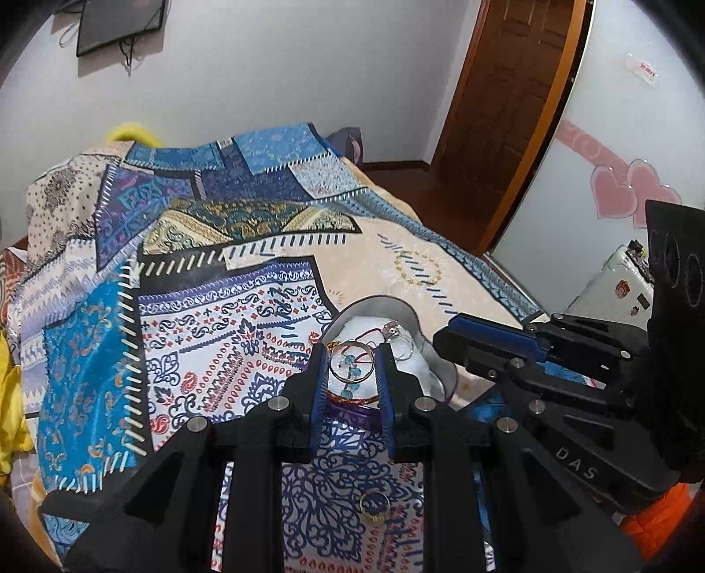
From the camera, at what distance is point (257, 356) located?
190 millimetres

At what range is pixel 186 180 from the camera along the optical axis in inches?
18.41

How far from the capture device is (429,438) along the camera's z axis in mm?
65

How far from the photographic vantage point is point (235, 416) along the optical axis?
15.5cm

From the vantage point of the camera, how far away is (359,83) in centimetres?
125.3

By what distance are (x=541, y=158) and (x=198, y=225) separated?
120.0 cm

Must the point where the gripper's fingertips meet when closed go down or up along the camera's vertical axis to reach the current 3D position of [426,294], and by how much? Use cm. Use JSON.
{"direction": "up", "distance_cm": 2.4}

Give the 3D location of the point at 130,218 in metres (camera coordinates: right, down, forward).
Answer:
(-0.304, -0.089, 0.269)

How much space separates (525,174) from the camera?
890 mm

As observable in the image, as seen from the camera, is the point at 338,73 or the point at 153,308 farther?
the point at 338,73

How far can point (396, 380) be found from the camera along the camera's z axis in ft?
0.308

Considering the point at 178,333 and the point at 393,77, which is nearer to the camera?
the point at 178,333

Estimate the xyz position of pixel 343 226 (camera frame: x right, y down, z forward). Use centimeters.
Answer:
(-1.1, -6.7, 31.0)

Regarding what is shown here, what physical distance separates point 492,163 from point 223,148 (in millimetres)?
1670

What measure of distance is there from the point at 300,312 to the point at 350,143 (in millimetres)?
1302

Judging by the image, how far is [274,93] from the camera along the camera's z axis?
1061 millimetres

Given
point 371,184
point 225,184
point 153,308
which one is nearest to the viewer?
point 153,308

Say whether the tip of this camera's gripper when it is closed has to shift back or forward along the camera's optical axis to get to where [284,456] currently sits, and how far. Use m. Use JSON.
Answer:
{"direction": "back", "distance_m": 0.065}

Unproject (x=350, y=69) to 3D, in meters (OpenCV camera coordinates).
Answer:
(-0.019, -1.189, 1.158)

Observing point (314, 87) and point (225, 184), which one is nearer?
point (225, 184)

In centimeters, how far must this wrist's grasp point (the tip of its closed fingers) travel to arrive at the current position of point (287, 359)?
8.5

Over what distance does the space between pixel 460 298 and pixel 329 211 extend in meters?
0.189

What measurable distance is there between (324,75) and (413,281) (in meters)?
1.404

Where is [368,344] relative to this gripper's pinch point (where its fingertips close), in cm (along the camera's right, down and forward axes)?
(1.1, 1.0, 6.7)

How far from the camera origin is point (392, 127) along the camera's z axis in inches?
64.63

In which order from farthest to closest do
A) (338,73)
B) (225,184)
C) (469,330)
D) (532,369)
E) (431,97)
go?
(431,97), (338,73), (225,184), (469,330), (532,369)

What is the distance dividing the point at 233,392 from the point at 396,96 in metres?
1.867
